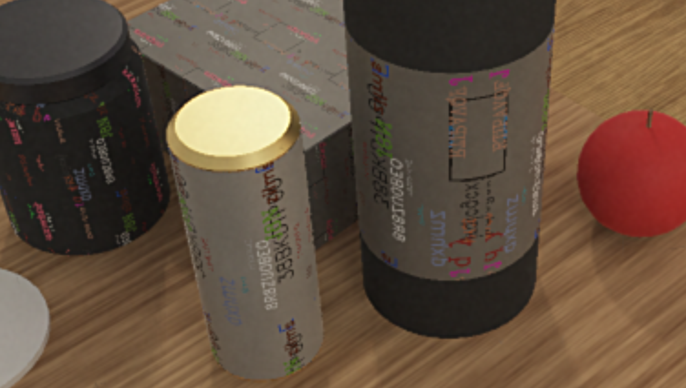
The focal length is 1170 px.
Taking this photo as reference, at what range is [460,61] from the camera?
1.491ft

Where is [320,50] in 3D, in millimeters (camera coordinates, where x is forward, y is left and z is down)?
(633, 11, -76)

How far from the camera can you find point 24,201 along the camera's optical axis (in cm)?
59.4

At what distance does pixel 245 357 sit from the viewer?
534mm

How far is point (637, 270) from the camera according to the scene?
1.923ft

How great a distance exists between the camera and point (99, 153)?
57.6 centimetres

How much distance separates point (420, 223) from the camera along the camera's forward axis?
1.686ft

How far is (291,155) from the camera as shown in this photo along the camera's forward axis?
472mm

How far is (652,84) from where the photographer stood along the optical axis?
2029 millimetres

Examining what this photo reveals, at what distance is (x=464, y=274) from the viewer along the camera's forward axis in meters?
0.531
